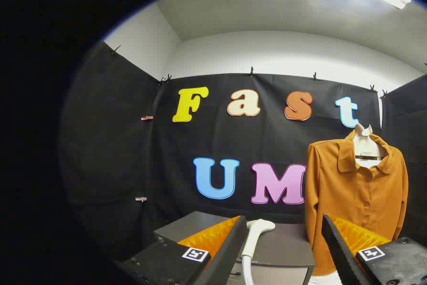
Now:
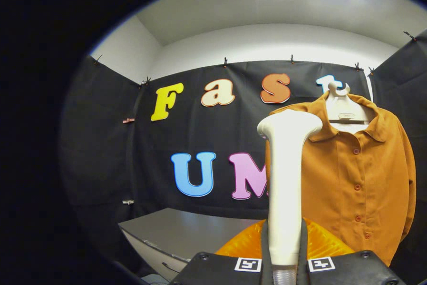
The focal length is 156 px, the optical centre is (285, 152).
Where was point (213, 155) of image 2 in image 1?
[236, 163]
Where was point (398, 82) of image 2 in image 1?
[407, 110]
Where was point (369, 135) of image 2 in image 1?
[380, 169]
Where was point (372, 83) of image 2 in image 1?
[383, 105]
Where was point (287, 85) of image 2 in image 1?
[309, 103]
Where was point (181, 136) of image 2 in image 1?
[205, 141]
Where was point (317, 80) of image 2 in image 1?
[336, 101]
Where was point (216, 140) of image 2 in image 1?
[238, 149]
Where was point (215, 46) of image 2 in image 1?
[239, 50]
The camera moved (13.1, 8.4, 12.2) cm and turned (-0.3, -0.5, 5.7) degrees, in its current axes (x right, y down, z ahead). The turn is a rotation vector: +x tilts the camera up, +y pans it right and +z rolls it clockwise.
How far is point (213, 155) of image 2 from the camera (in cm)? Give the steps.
In image 1: (236, 163)
Lens distortion: too large to triangulate
Depth: about 86.3 cm
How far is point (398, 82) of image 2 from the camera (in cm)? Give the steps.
In image 1: (407, 110)
Lens distortion: too large to triangulate
Depth: about 74.7 cm
